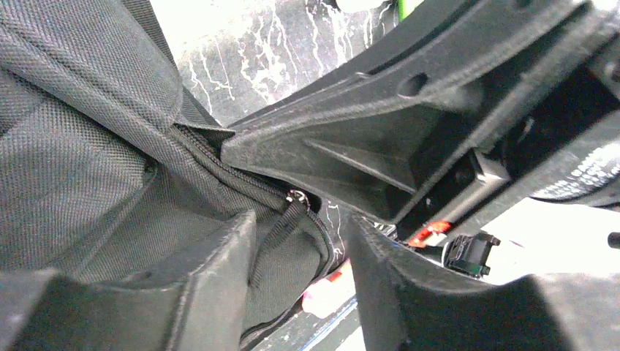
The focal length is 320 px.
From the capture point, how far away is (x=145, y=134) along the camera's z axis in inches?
4.35

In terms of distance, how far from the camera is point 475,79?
0.309 feet

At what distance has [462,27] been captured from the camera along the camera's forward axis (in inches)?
3.56

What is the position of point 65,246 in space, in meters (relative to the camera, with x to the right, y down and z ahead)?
(-0.107, 0.031, 0.140)

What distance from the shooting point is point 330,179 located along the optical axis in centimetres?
13.7

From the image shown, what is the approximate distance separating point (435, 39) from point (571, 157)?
52 millimetres

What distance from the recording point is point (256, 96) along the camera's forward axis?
307 mm

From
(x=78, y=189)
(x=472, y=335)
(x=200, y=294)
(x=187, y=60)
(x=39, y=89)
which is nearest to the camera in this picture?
(x=472, y=335)

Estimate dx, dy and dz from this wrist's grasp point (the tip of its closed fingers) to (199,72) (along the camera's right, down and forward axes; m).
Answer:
(-0.085, -0.107, 0.116)

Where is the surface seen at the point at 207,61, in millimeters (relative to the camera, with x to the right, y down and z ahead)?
(-82, -99, 267)

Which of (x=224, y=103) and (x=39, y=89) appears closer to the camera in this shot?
(x=39, y=89)

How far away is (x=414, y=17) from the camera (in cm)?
10.9

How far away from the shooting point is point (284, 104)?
0.122m

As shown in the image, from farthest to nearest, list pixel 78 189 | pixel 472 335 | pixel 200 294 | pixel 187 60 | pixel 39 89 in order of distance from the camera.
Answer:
1. pixel 187 60
2. pixel 78 189
3. pixel 39 89
4. pixel 200 294
5. pixel 472 335

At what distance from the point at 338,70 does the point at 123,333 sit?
0.105m

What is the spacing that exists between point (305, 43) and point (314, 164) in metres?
0.244

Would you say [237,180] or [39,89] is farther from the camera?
[237,180]

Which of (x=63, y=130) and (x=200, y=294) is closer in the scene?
(x=200, y=294)

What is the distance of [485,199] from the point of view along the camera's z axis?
0.361 ft

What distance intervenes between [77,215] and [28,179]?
2.6 centimetres

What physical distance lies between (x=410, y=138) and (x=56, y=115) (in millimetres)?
125

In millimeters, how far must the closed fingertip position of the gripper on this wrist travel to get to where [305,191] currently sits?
12

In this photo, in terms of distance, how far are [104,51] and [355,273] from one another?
110 mm

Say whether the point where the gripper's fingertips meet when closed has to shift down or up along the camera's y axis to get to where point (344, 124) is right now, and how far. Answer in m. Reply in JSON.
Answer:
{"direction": "up", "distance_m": 0.037}

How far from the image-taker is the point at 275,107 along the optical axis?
0.404 ft

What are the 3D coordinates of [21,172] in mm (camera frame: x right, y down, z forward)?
(-97, -2, 107)

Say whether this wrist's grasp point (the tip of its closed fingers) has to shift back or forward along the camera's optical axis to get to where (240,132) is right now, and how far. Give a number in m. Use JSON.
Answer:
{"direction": "back", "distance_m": 0.027}
